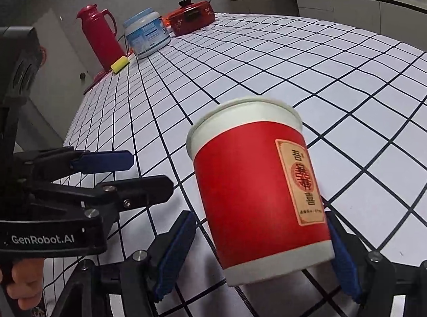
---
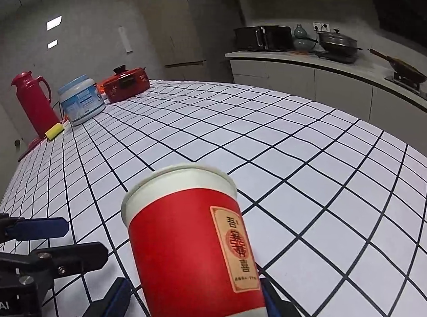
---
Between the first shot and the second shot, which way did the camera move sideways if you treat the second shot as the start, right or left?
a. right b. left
b

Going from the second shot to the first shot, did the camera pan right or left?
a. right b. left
b

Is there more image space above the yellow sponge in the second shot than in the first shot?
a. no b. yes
b

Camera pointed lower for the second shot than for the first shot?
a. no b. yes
a

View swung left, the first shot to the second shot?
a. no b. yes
a

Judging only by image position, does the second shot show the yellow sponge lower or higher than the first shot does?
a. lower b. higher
a

